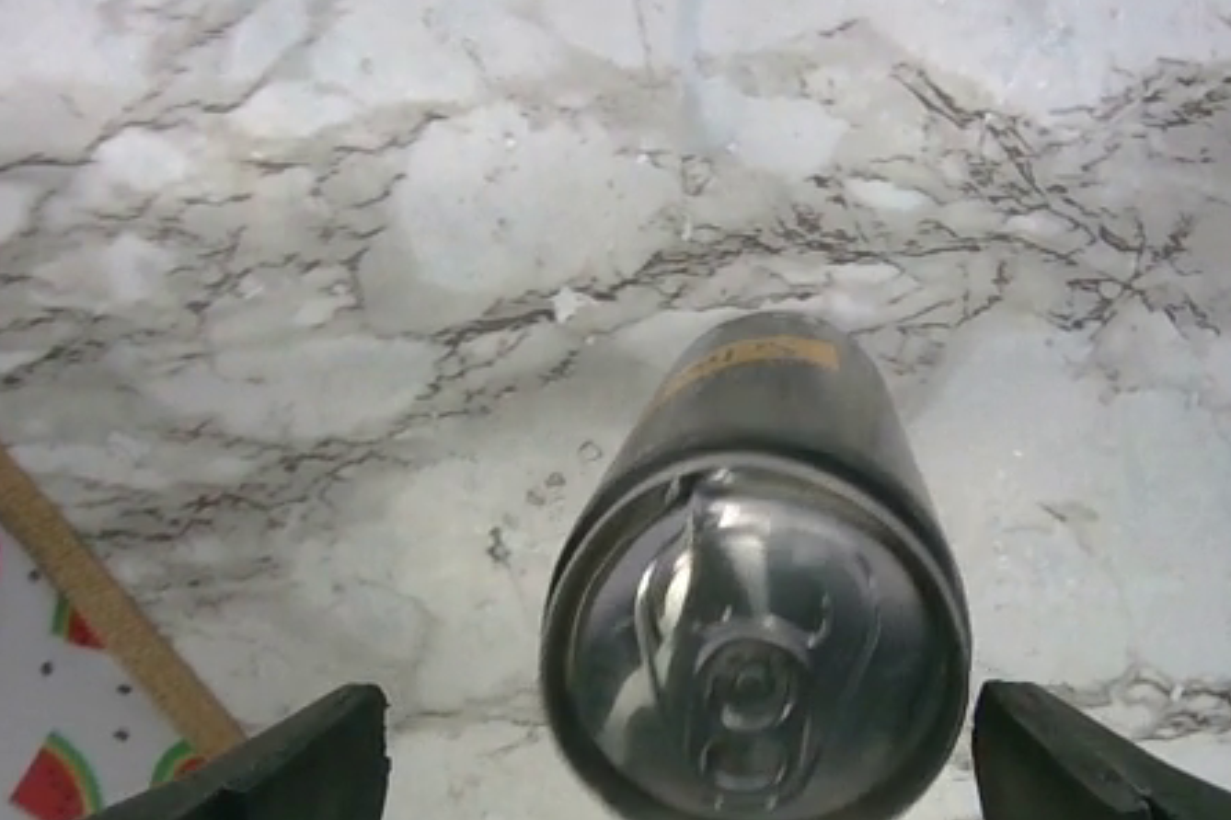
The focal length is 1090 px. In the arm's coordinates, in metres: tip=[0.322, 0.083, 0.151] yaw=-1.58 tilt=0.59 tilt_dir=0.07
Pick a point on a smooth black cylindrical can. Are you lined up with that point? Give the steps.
Smooth black cylindrical can: pixel (760, 628)
Going straight down, the gripper lands at: (681, 698)
Error right in the image ≈ 0.011 m
Error up in the image ≈ 0.016 m
Image right, in the arm's axes = (cos(yaw), sin(yaw)) = (cos(-1.58), sin(-1.58)) = (-0.009, -1.000)
Image up, in the arm's axes = (-sin(yaw), cos(yaw)) = (1.000, -0.009)
Move = error right × image right + error up × image up = 0.011 × (-0.009, -1.000) + 0.016 × (1.000, -0.009) = (0.016, -0.011) m
Goal = tip + move = (0.322, 0.083) + (0.016, -0.011) = (0.338, 0.072) m
Length of the move = √(0.016² + (-0.011)²) = 0.019 m
Lined up (within 0.02 m)? 0.019 < 0.02, so yes
